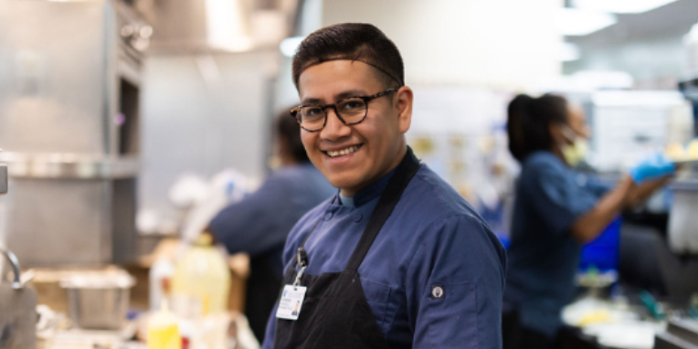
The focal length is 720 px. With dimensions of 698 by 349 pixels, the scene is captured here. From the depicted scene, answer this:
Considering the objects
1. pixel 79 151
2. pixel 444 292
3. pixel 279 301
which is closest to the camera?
pixel 444 292

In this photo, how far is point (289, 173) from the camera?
3.27 meters

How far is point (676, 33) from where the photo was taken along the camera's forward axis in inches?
320

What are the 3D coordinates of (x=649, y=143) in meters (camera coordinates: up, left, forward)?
(0.21, -2.09, 5.02)

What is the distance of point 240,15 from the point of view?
4.51 metres

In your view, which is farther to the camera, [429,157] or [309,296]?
[429,157]

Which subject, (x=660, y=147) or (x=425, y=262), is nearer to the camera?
(x=425, y=262)

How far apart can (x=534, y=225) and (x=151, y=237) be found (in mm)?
2873

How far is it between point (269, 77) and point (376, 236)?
453 cm

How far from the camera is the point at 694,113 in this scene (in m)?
3.46

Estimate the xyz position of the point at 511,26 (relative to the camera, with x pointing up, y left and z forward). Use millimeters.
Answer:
(1025, -1127, 5024)

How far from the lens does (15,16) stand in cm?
268

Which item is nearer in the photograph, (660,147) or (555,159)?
(555,159)

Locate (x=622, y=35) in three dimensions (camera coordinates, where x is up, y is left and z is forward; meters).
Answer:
(1.61, -3.16, 8.34)

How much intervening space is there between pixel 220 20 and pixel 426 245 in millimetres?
3604

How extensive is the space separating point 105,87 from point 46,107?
23cm

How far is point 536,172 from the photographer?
326 cm

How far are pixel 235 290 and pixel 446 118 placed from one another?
1.79 m

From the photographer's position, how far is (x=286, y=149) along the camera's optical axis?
3349mm

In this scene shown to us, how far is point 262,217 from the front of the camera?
3.23 meters

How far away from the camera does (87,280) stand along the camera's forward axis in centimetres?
273

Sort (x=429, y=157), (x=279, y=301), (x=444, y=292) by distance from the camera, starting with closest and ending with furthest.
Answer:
(x=444, y=292), (x=279, y=301), (x=429, y=157)

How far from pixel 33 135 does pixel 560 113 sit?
2.27 metres
